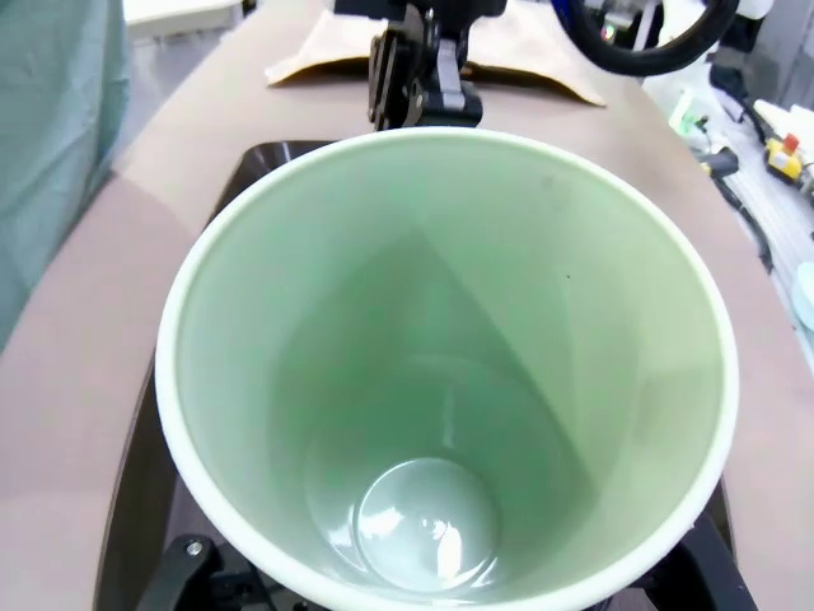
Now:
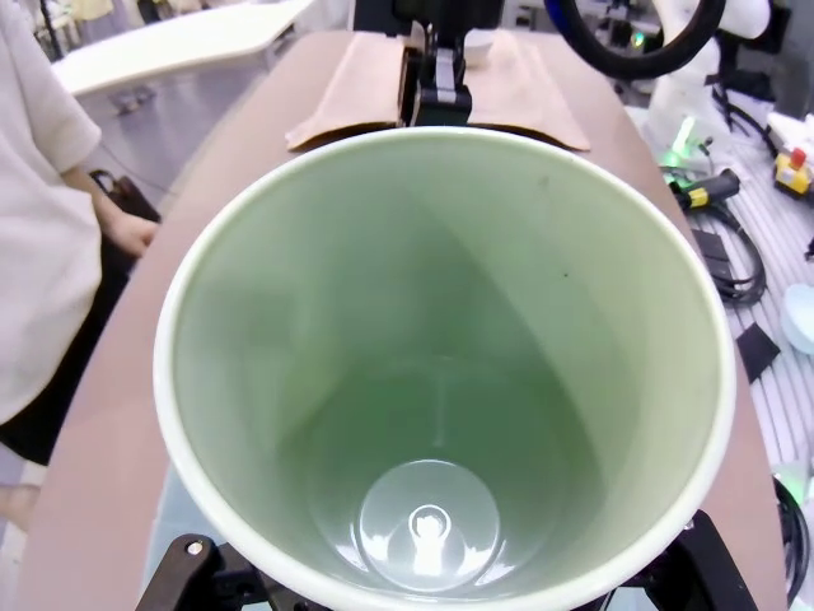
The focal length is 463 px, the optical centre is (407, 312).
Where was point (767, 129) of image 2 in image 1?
[755, 114]
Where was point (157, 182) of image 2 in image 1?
hidden
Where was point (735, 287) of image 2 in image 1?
hidden
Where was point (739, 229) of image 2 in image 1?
[741, 208]
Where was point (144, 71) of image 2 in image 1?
hidden
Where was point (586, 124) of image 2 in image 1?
[598, 84]
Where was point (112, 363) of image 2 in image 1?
[41, 326]
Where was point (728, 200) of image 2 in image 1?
[725, 178]
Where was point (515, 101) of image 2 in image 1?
[523, 52]
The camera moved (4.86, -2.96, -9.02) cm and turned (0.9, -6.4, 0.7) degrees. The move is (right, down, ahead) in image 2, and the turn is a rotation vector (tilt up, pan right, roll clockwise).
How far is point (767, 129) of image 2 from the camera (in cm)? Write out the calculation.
Match in image 1: (755, 114)
Lens distortion: too large to triangulate
Depth by eye ≈ 83.2 cm
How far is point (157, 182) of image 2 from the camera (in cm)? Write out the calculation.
Match in image 1: hidden, so can't triangulate
Depth by eye ≈ 203.5 cm
